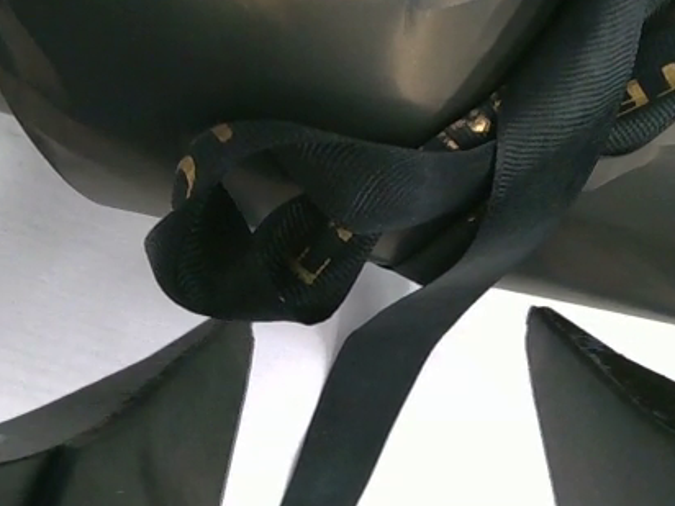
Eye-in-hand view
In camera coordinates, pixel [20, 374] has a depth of 0.18 m.
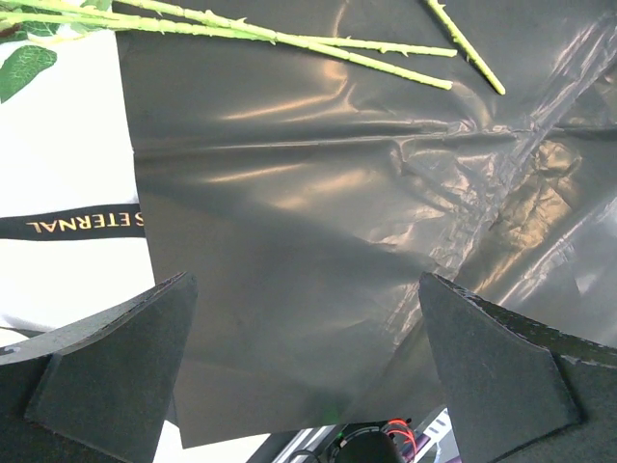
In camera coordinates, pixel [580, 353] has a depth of 0.07 m.
